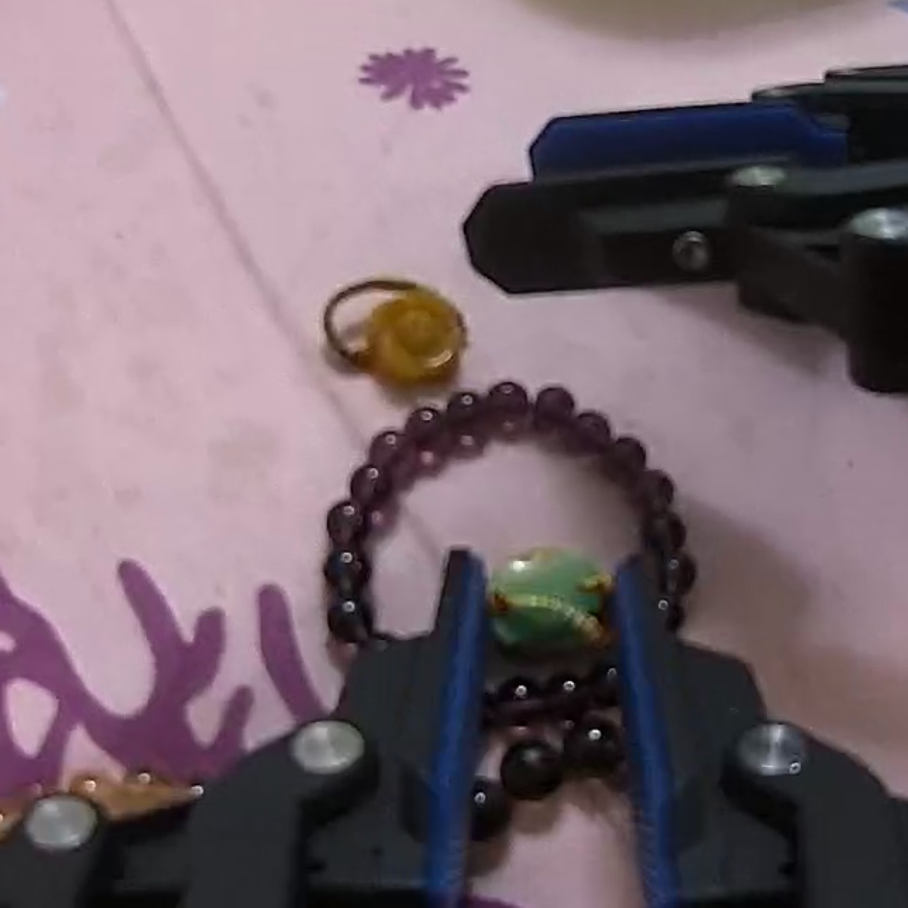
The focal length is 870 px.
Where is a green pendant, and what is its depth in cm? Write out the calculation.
Location: (549, 594)
Edges: (550, 547), (550, 656)
Size in pixels = 656 - 547 = 109 px
Real size ≈ 1.6 cm
Depth = focal length · real size / size in pixels = 870 · 1.6 / 109 = 12.8 cm
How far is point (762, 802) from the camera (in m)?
0.071
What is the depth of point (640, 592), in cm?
11.0
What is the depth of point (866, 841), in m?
0.063
